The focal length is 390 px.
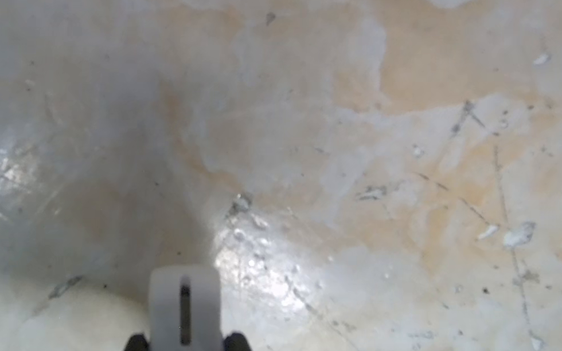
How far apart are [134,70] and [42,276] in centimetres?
5.8

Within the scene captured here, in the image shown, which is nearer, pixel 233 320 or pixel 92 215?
pixel 92 215

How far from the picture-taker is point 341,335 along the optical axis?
131 millimetres

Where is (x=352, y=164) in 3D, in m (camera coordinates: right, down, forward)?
(0.018, -0.003, 0.111)

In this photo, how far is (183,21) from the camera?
0.085m

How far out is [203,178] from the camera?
100 mm

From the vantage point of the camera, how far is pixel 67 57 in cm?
7.9

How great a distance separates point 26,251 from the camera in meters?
0.092

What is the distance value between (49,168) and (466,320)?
0.134 metres

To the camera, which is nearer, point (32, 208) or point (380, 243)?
point (32, 208)

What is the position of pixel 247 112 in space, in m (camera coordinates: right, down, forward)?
(-0.009, -0.015, 0.097)

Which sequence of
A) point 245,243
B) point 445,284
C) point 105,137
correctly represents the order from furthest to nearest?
point 445,284, point 245,243, point 105,137

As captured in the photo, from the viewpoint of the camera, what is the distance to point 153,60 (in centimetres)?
8.6

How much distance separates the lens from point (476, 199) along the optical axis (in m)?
0.127

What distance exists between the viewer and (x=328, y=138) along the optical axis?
4.19 inches

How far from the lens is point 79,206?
0.303ft

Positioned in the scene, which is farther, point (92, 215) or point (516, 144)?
point (516, 144)

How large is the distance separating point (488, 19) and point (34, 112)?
0.379ft

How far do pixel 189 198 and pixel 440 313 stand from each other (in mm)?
88

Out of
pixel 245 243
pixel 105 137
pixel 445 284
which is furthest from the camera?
pixel 445 284

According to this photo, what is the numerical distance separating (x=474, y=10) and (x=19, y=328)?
5.68 inches

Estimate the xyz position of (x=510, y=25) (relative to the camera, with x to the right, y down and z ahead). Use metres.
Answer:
(0.057, -0.037, 0.110)

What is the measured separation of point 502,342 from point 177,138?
12.6 cm
